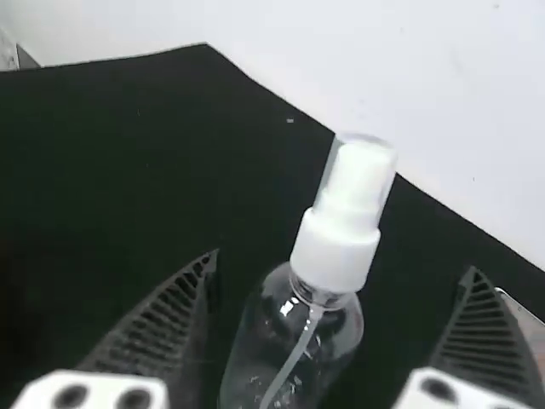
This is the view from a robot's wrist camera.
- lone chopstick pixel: can't see any lone chopstick
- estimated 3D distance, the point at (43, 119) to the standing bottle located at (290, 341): 11.9 in
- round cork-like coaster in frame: NO
